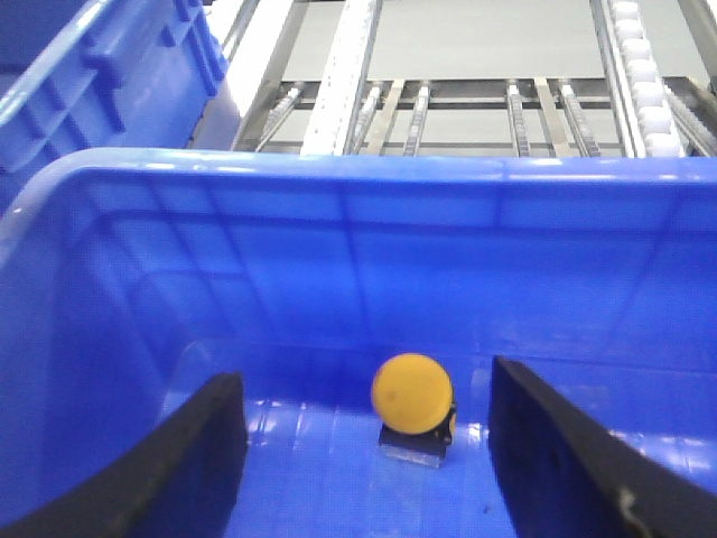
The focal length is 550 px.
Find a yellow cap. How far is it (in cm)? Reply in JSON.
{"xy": [411, 391], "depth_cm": 26.3}
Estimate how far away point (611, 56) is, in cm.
56.3
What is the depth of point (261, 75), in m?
0.569
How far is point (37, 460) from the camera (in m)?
0.253
